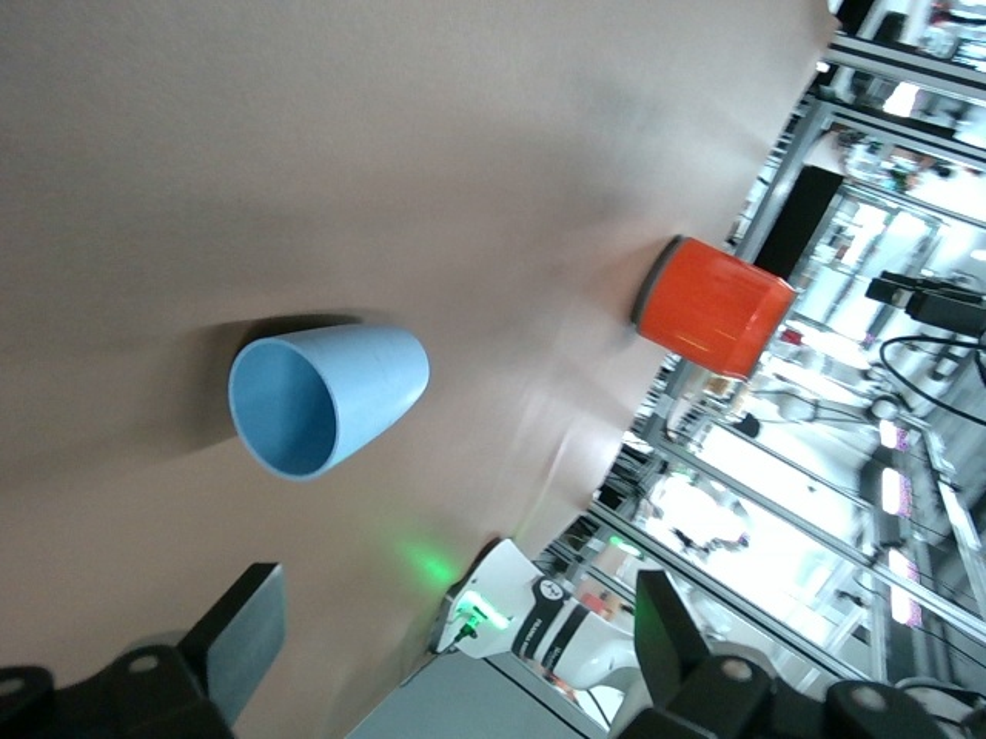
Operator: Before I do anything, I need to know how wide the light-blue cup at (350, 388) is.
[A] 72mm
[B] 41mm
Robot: [A]
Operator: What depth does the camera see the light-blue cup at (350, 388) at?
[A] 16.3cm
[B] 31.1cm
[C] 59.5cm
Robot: [B]
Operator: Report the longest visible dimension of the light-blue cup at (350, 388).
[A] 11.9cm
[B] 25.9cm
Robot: [A]
